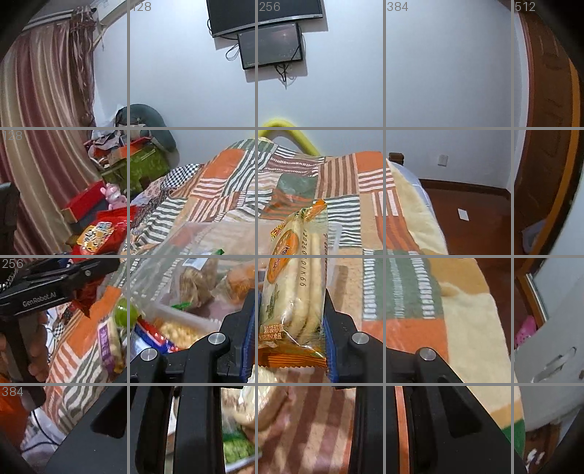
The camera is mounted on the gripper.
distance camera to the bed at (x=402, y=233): 39.5 cm
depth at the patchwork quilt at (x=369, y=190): 55.6 cm
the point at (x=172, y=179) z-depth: 105.2 cm
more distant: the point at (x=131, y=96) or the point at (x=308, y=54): the point at (x=131, y=96)
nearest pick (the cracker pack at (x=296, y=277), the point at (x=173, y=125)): the cracker pack at (x=296, y=277)
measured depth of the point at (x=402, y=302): 22.6 cm
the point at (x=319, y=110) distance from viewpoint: 132.3 cm
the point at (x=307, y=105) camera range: 131.2 cm
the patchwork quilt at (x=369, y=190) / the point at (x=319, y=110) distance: 107.3 cm
